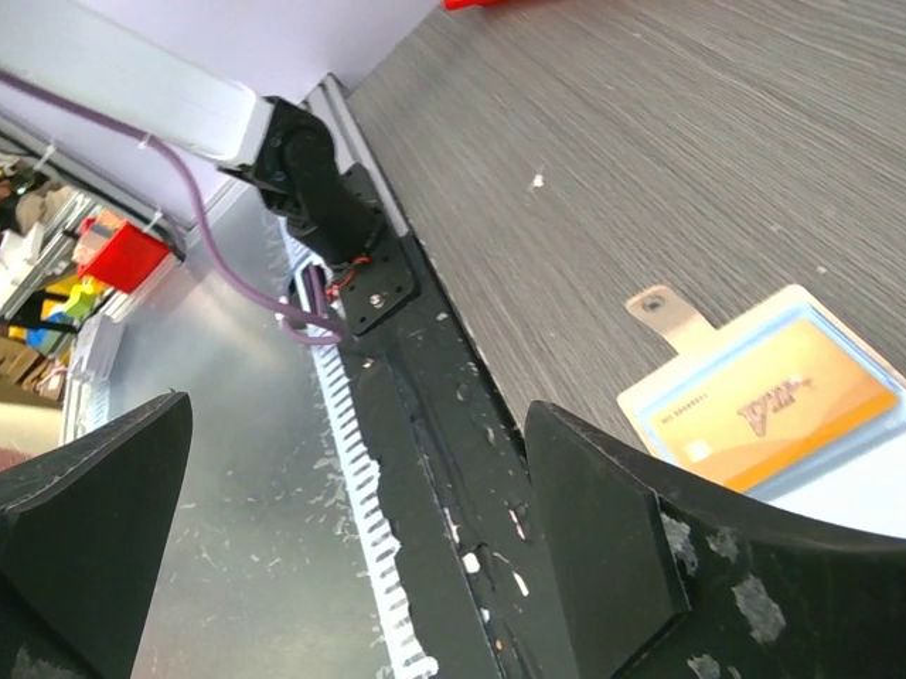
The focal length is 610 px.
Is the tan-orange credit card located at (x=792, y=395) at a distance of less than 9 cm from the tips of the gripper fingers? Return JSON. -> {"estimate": false}
